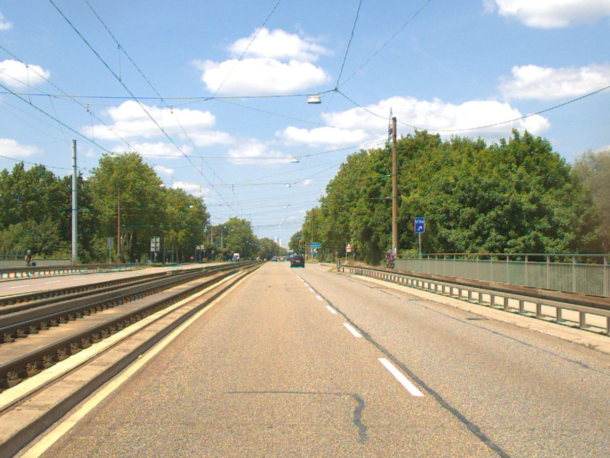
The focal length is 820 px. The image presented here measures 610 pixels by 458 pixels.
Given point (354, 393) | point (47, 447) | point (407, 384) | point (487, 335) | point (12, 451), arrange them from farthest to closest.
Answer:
1. point (487, 335)
2. point (407, 384)
3. point (354, 393)
4. point (47, 447)
5. point (12, 451)

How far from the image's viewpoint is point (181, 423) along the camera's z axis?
719 cm

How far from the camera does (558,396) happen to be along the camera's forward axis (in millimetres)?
8669

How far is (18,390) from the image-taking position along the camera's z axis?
810 cm

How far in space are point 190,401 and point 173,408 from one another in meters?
0.46

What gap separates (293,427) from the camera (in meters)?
6.96

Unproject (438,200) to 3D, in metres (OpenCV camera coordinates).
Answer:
(8.83, -1.80, 54.16)

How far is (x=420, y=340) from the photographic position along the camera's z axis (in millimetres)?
14135

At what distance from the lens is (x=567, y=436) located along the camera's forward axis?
6.72m

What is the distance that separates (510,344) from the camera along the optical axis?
44.8ft

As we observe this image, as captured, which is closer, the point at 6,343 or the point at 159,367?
the point at 159,367

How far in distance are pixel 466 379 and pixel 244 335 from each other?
227 inches

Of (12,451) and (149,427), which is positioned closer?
(12,451)

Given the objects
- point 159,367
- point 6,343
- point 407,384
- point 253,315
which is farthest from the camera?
point 253,315

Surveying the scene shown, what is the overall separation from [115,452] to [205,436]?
0.77 metres

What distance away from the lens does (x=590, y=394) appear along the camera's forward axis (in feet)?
28.6

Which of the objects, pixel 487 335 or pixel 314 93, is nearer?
pixel 487 335

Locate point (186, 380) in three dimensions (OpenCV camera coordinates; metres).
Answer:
(-1.39, 1.68, 9.49)

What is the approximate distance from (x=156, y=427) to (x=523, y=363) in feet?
19.9

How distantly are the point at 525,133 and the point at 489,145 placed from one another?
23.4ft

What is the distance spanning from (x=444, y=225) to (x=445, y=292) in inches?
971

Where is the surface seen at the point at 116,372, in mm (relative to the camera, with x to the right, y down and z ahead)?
(-2264, 1639, 9739)

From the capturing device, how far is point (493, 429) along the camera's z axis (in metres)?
6.96
